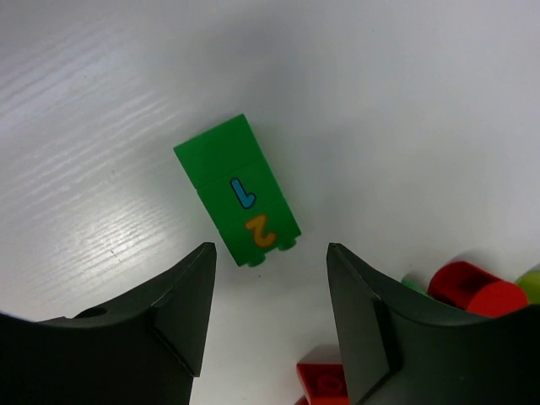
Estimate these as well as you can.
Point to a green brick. column 238, row 192
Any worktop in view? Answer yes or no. Yes.
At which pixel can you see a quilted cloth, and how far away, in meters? I'd need a view that shows the quilted cloth, and this one doesn't.
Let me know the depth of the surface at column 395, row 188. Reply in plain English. The z-distance from the camera to the surface at column 395, row 188 is 0.183 m.
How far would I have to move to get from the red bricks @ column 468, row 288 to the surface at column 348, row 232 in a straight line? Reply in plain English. distance from the red bricks @ column 468, row 288 to the surface at column 348, row 232 is roughly 0.069 m
